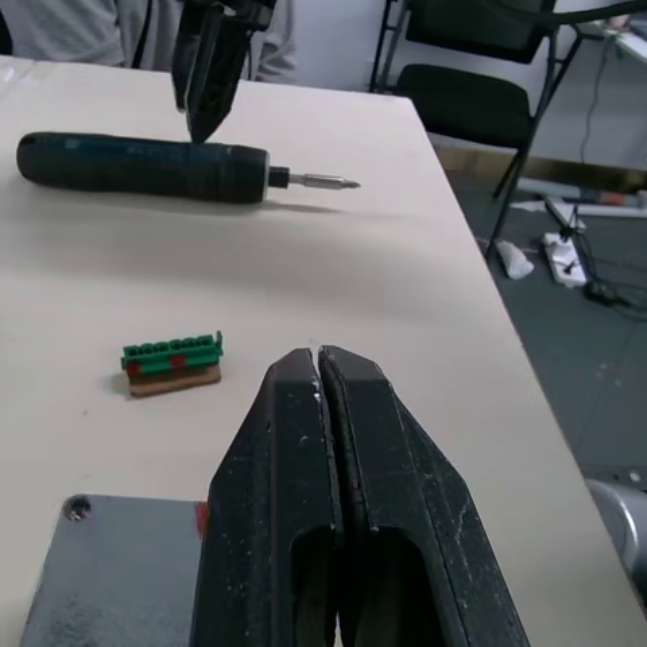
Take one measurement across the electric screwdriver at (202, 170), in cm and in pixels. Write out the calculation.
True size ~ 24.3 cm
Endpoints: (16, 156), (358, 183)
Size in pixels = sqrt((358 - 16)**2 + (183 - 156)**2) = 343 px
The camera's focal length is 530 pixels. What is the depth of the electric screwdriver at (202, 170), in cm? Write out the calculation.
Depth = focal length * true size / size in pixels = 530 * 24.3 / 343 = 37.5 cm
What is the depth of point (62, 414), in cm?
23.7
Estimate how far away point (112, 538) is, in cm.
14.6
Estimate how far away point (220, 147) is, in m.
0.361
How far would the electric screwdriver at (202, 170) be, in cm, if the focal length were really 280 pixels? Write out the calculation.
Depth = focal length * true size / size in pixels = 280 * 24.3 / 343 = 19.8 cm
